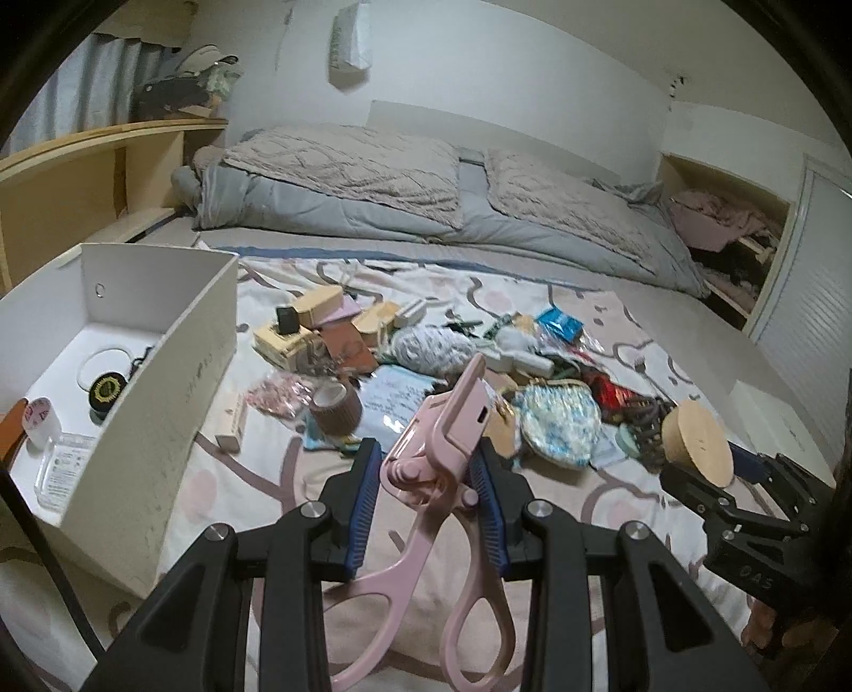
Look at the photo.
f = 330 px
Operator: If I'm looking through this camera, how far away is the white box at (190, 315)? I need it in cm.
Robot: Roughly 19.1 centimetres.
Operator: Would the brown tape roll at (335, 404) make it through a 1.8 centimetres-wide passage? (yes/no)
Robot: No.
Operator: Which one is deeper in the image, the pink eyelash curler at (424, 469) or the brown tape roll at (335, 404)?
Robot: The brown tape roll.
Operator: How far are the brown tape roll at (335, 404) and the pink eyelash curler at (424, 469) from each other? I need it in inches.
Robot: Roughly 6.6 inches.
